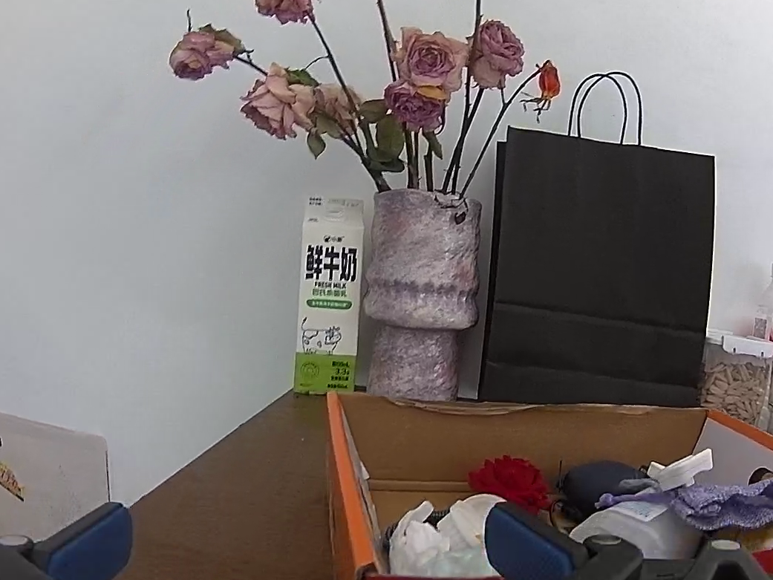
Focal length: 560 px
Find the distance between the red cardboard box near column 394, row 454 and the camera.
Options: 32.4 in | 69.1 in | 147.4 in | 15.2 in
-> 15.2 in
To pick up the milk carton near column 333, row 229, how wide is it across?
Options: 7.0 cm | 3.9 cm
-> 7.0 cm
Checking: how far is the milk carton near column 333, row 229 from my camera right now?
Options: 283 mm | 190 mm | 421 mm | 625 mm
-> 625 mm
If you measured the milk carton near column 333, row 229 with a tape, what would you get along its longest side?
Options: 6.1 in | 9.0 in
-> 9.0 in
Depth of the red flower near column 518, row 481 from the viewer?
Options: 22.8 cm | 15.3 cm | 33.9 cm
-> 33.9 cm
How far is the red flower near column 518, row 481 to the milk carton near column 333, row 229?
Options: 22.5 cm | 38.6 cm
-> 38.6 cm
